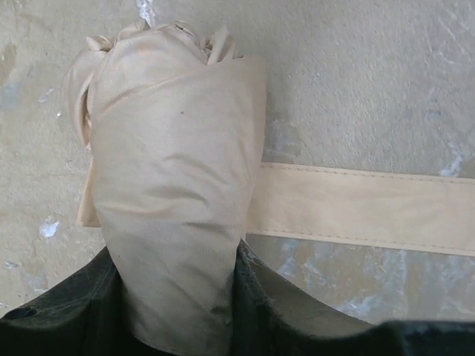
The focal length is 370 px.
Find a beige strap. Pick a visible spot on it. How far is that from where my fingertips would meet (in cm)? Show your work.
Where the fingertips would meet: pixel (180, 264), depth: about 14.8 cm
Beige strap: pixel (424, 213), depth: about 14.2 cm
Ahead = object depth - fingertip depth = 14.2 - 14.8 = -0.6 cm
Right of the fingertips: about 9.4 cm
Down from the fingertips: about -2.0 cm
Straight-line distance = sqrt(ahead^2 + right^2 + down^2) = sqrt((-0.6)^2 + 9.4^2 + (-2.0)^2) = 9.6 cm
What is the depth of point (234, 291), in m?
0.111
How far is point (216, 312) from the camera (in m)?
0.106
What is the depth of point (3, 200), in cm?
16.7
